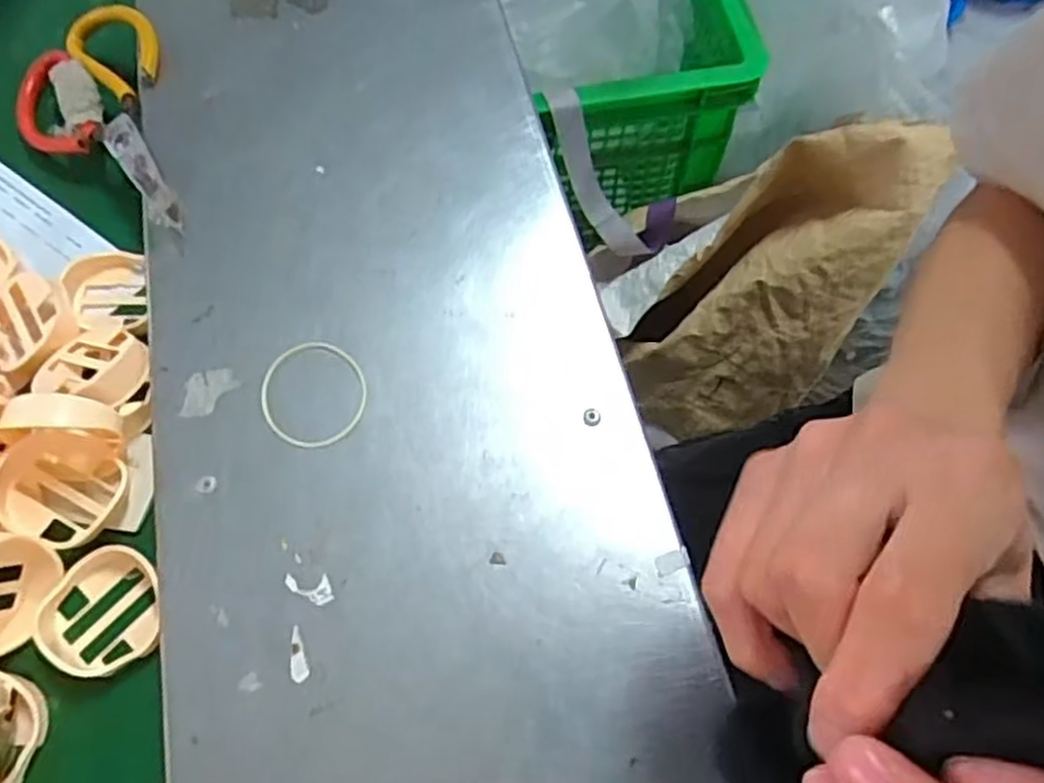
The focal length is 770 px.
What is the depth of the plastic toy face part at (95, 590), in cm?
36.6
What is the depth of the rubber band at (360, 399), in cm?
39.6
